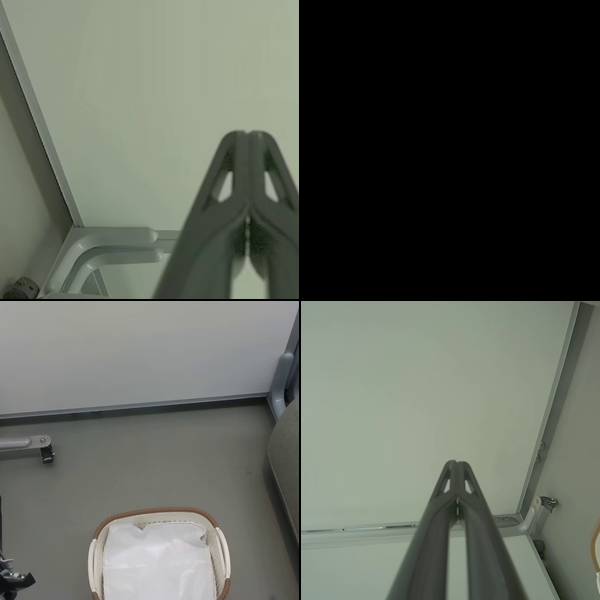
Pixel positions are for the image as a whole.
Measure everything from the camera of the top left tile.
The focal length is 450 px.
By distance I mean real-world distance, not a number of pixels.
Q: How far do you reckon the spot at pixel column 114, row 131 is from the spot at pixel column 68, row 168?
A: About 14.2 cm.
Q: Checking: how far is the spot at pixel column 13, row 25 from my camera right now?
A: The depth is 73.8 cm.
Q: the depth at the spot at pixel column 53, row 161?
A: I'd estimate 90.2 cm.
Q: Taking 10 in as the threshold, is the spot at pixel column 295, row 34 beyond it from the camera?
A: yes
